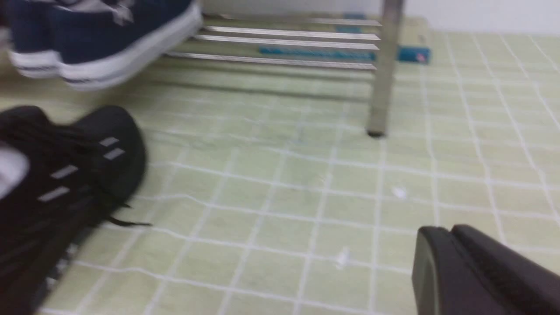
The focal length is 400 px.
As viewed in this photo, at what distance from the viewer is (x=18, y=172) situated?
0.269 m

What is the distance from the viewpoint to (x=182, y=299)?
0.271 metres

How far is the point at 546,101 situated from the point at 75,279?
0.536 meters

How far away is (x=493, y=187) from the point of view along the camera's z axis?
14.18 inches

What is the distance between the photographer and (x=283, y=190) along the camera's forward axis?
0.363 meters

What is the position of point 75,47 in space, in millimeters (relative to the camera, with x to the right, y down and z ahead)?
(-201, -111, 377)

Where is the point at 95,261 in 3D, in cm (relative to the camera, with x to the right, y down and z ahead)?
(-14.4, 7.3, 29.9)

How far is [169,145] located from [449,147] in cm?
29.7

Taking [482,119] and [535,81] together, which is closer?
[482,119]

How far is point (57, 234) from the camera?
28.8cm

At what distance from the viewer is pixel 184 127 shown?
463 mm

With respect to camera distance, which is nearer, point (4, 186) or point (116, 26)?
point (4, 186)

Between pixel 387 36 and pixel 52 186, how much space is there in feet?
1.032

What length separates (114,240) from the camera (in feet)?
1.037

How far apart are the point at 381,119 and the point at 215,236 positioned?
0.222 meters

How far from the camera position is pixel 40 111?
0.962 feet

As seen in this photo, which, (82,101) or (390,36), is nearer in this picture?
(390,36)
